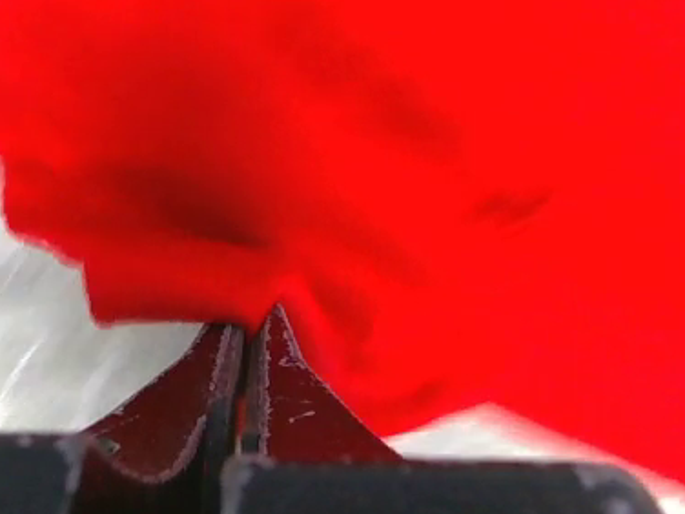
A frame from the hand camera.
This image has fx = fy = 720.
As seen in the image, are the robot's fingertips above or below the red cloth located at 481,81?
Below.
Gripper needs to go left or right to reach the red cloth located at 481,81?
Right.
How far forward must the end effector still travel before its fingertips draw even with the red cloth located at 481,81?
~89 mm.
